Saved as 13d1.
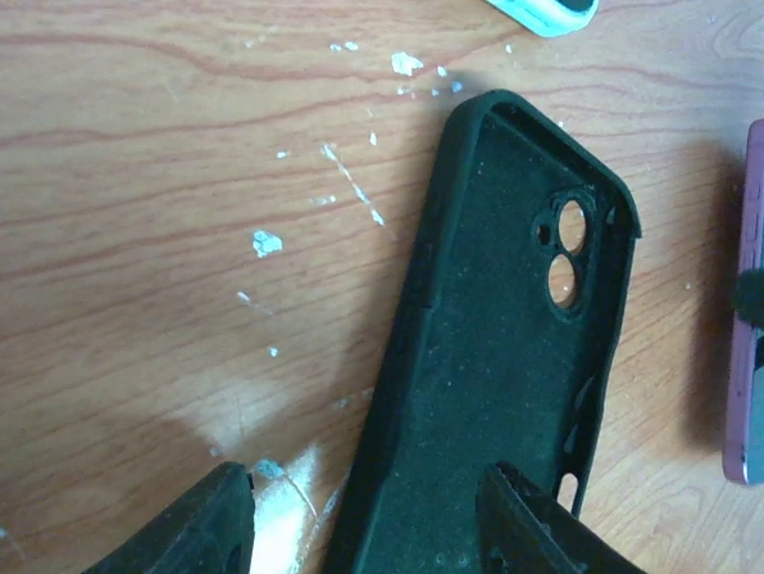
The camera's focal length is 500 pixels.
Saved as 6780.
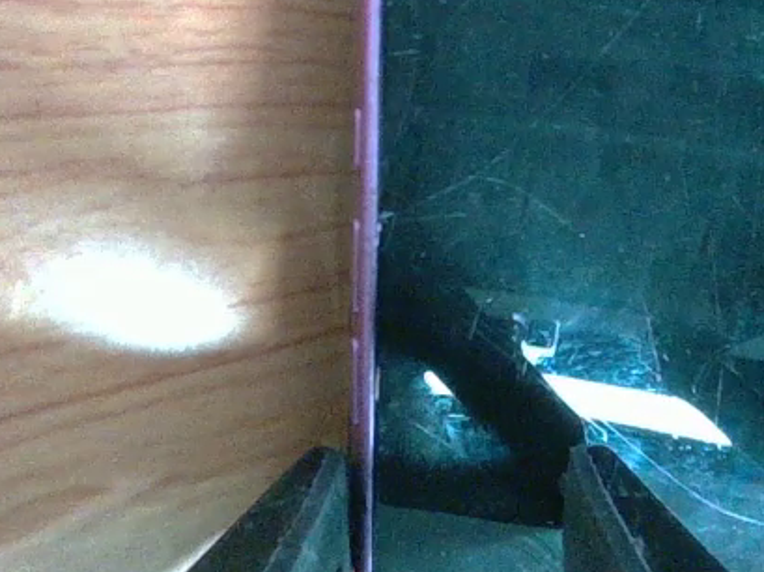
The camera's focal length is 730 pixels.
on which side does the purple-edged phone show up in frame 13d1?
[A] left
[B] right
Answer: [B] right
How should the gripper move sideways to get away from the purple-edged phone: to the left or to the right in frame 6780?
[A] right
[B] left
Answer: [B] left
